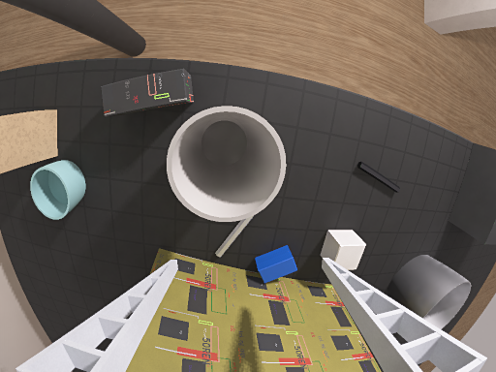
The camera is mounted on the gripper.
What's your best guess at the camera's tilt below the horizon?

70°.

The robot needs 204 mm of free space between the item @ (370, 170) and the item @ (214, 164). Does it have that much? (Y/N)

N.

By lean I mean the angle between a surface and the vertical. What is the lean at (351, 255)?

90°.

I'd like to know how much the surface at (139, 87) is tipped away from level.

0°.

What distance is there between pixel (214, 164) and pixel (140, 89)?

94 mm.

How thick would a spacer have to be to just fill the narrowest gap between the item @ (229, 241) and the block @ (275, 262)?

34 mm.

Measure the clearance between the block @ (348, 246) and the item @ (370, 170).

66 mm.

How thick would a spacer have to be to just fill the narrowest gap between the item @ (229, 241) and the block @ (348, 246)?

87 mm.

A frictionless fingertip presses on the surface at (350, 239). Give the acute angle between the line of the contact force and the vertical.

89°.

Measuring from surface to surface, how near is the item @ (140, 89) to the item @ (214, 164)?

18 mm.

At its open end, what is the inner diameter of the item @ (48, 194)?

49 mm.

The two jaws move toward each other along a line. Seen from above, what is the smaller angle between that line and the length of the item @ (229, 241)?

53°.

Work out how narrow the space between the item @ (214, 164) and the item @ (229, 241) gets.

42 mm.

